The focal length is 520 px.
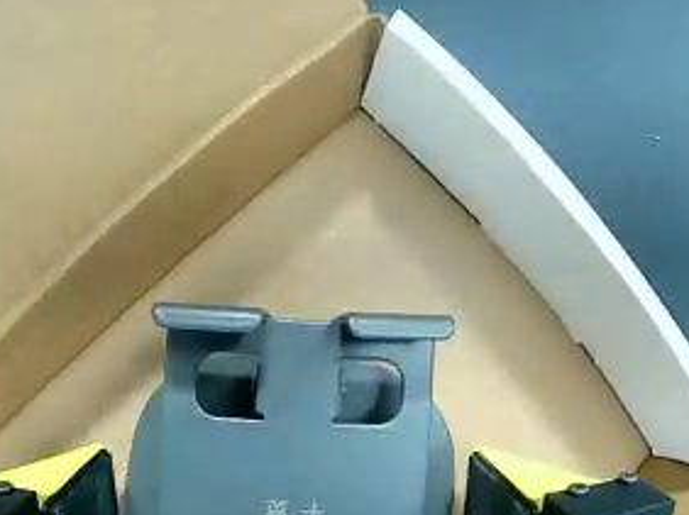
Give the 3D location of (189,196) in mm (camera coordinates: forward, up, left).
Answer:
(101, 13, 31)

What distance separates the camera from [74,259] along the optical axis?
0.281ft

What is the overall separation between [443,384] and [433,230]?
0.04 m

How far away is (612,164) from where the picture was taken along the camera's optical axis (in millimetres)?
143

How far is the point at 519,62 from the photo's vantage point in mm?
144

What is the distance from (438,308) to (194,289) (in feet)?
0.20

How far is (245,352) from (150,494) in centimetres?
3.6

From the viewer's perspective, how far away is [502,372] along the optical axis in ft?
0.41

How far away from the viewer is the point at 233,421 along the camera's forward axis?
0.09 m

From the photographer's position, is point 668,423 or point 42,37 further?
point 668,423

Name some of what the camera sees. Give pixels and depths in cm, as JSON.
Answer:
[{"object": "stand", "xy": [289, 489], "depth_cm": 9.3}, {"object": "box floor", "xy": [487, 306], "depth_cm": 12.9}]

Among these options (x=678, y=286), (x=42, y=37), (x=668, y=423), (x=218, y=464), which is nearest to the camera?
(x=42, y=37)

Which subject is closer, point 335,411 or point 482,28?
point 335,411

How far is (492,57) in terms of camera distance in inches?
5.63

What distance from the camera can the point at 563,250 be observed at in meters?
0.11

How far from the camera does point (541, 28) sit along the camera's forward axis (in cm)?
14.8

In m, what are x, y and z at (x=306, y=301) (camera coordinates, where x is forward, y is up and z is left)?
(0.123, -0.011, 0.009)

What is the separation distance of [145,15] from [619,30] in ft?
0.52
